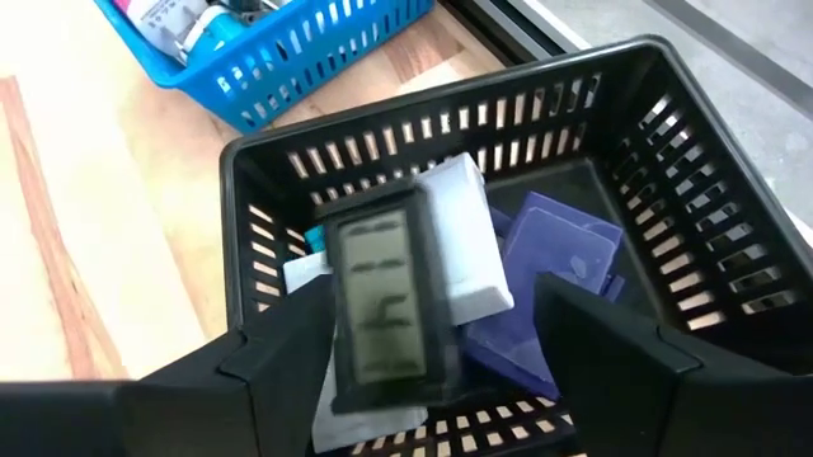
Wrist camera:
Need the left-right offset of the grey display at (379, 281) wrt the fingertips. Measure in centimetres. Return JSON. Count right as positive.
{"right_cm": -1.8}
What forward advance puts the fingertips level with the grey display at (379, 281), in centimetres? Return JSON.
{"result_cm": 1.2}
